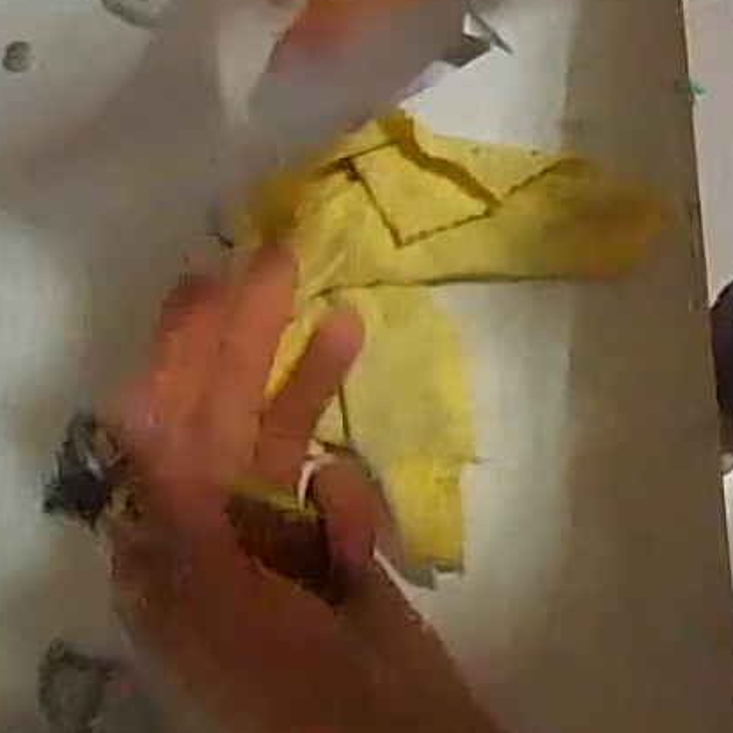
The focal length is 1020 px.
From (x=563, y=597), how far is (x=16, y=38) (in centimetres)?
32.8

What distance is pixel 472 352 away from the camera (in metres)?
0.394

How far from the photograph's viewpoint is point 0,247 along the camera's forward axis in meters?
0.432

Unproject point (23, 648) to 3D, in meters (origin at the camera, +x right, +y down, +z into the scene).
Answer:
(-0.125, 0.103, 0.401)

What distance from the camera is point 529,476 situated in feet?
1.253

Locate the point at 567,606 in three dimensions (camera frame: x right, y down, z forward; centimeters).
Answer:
(7.2, 8.4, 36.2)

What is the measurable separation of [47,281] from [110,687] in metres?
0.160

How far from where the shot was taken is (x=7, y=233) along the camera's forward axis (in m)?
0.435

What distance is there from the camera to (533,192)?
15.85 inches

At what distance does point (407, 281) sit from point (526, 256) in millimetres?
49

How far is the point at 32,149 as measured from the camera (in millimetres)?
440

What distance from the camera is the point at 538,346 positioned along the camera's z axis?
0.398m

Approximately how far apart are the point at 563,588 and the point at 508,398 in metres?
0.073

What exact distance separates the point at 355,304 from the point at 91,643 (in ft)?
0.515

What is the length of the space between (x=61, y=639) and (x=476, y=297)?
20.1cm

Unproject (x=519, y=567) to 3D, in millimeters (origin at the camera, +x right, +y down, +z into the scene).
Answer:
(56, 71, 365)

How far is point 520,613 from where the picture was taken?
0.356 metres

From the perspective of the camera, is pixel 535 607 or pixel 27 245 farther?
pixel 27 245

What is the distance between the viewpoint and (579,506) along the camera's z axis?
0.382m
